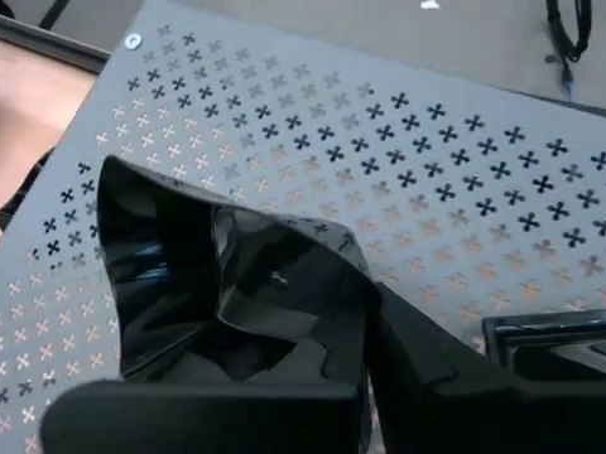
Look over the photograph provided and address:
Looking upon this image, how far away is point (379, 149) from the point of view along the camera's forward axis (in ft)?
0.548

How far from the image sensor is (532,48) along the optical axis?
118.7 cm

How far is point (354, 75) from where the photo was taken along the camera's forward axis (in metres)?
0.179

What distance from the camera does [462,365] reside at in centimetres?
6.2

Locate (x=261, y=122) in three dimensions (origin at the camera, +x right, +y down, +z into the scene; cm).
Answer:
(-1.8, -4.6, 18.0)

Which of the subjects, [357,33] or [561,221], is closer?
[561,221]

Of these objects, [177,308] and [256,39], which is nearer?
[177,308]

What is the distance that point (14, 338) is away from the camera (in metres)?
0.182

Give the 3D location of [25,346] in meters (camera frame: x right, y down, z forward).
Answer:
(-0.119, 0.051, 0.179)

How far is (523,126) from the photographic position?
155mm

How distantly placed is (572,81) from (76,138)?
4.356ft

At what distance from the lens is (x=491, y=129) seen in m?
0.158

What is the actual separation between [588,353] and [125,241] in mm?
150

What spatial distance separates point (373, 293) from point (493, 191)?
84 mm

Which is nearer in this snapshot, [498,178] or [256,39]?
[498,178]

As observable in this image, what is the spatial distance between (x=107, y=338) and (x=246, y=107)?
11.4cm

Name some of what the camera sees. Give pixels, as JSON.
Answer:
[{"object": "glossy black square mini plate", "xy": [224, 296]}]

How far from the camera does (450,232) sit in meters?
0.151
